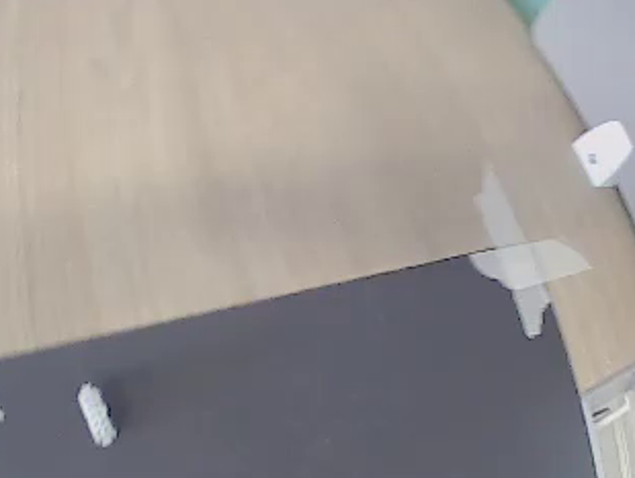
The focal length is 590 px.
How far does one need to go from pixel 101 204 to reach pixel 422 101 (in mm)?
239

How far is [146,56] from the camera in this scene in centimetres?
37.0

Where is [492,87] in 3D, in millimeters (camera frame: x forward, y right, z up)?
(447, 148, 131)

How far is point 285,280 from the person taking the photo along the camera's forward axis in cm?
32.6

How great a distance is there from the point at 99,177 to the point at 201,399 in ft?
0.470

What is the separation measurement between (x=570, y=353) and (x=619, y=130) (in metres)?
0.196

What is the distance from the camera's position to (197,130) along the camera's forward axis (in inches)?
13.94

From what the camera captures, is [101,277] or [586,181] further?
[586,181]

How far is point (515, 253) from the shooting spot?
14.84 inches

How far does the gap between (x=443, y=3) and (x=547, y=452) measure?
1.304 ft

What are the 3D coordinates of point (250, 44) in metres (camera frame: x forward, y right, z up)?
(0.398, -0.046, 0.144)

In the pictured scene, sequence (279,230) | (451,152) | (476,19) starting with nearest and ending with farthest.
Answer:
(279,230)
(451,152)
(476,19)

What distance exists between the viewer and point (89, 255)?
30.2 cm

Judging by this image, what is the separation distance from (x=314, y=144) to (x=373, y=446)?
0.189m

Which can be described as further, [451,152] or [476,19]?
[476,19]

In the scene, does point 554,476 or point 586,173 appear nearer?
point 554,476

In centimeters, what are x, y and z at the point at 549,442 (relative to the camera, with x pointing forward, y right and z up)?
(32.5, 15.3, -12.7)

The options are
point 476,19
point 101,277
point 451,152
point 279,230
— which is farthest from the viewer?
point 476,19

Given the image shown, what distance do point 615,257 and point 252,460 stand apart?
32.2 centimetres

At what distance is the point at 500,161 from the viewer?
411 millimetres

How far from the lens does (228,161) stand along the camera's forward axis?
350 mm

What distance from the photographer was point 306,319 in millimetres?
319

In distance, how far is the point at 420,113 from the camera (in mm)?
408
